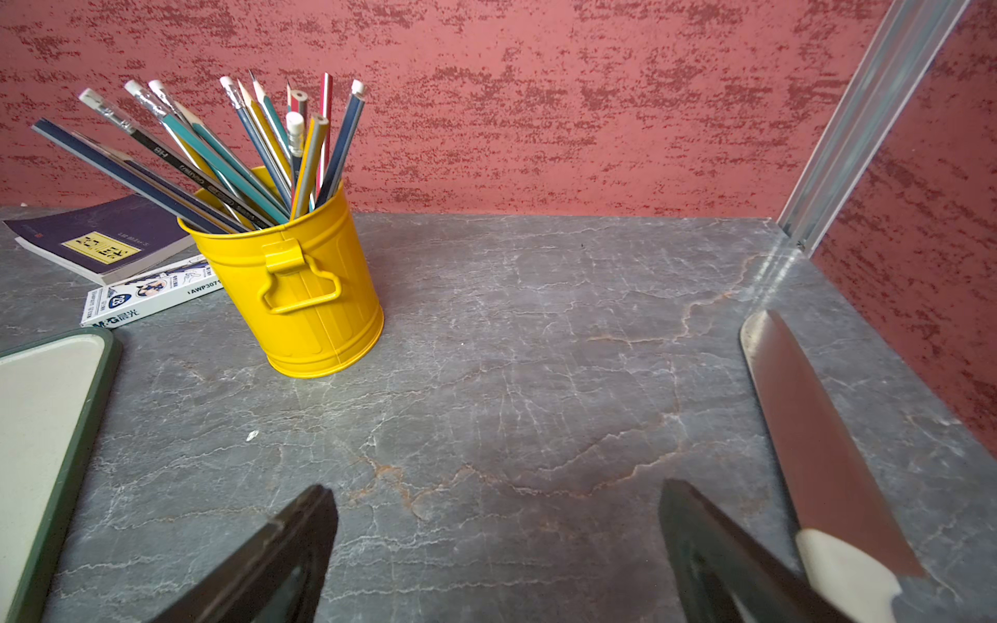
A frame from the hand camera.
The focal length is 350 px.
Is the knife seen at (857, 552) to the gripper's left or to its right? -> right
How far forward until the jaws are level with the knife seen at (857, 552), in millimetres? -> 38 mm
